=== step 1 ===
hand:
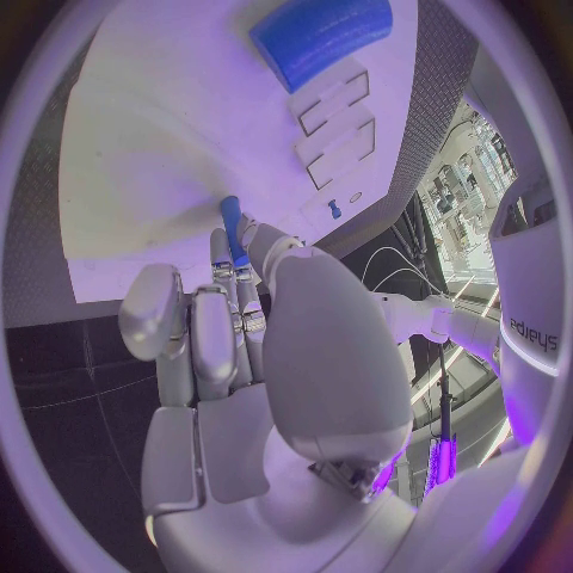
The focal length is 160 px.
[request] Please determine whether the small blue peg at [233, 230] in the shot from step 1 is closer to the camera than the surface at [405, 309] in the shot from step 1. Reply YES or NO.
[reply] YES.
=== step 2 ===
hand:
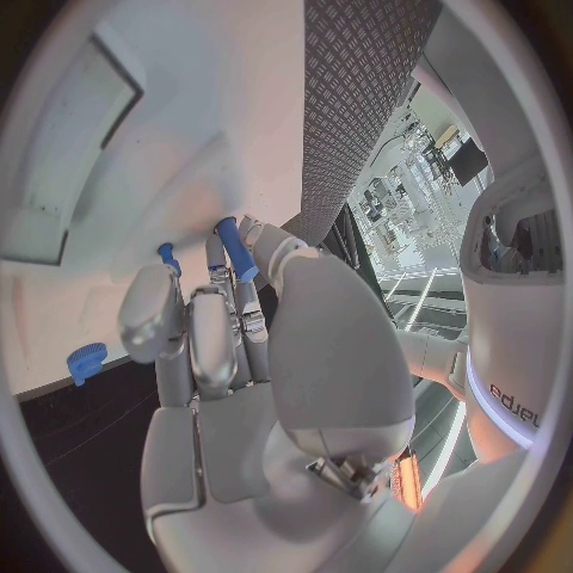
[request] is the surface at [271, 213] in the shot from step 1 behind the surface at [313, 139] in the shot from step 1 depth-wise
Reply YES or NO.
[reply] YES.
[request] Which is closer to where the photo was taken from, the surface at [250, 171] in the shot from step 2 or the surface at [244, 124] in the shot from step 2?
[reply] The surface at [244, 124] in the shot from step 2 is closer.
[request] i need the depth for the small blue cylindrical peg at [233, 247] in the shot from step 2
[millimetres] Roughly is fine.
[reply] Depth: 122 mm.
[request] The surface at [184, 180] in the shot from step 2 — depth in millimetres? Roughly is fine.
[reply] About 72 mm.
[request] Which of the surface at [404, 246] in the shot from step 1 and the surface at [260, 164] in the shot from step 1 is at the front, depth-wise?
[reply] The surface at [260, 164] in the shot from step 1 is nearer.
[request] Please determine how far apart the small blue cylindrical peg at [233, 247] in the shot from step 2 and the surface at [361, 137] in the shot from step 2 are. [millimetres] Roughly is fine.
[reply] About 167 mm.
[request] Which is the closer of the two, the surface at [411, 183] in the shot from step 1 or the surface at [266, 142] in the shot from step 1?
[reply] The surface at [266, 142] in the shot from step 1 is nearer.
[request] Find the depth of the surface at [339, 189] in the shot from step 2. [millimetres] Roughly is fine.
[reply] The camera is 244 mm from the surface at [339, 189] in the shot from step 2.
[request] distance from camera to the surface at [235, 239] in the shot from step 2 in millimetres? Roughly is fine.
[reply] 124 mm, roughly.
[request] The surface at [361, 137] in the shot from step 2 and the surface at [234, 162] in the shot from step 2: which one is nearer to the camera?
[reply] That's the surface at [234, 162] in the shot from step 2.
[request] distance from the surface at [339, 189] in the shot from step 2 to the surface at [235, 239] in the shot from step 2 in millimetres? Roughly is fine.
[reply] Roughly 207 mm in a straight line.
